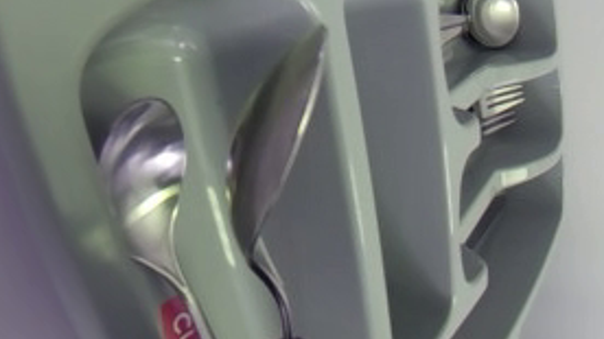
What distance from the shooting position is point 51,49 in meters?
0.064

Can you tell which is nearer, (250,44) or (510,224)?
(250,44)

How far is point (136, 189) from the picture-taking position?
0.098 m

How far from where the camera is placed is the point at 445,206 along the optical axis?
16.2 centimetres

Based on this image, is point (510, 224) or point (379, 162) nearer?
point (379, 162)

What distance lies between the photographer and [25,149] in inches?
2.52

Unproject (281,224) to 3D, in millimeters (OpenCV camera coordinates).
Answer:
(-5, 14, 131)

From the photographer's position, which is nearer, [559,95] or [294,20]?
[294,20]

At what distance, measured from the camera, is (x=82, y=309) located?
0.074 meters

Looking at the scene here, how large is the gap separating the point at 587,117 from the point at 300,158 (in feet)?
1.892

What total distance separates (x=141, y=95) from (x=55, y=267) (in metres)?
0.051

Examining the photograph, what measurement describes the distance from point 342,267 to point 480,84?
174mm

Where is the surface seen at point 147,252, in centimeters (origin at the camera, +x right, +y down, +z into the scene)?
(-3.4, 1.8, 10.4)

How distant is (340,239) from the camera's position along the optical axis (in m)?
0.125

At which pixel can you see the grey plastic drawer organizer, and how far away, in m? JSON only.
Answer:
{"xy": [31, 73], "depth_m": 0.062}

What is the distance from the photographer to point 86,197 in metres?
0.071

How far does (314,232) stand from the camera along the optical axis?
0.127m
